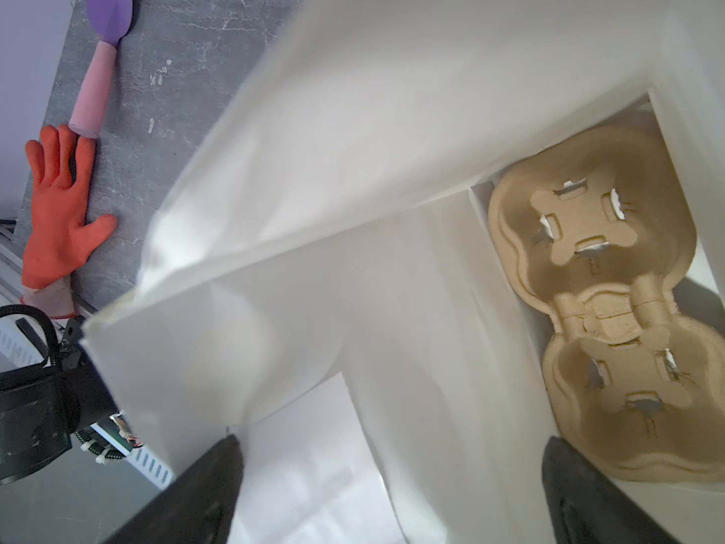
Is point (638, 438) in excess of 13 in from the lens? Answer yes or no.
No.
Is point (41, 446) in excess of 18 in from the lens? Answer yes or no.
No.
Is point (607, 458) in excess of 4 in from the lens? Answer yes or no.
Yes.
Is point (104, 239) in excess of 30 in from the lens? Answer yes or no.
No.
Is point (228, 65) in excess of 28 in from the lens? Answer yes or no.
No.
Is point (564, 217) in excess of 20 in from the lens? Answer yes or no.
No.
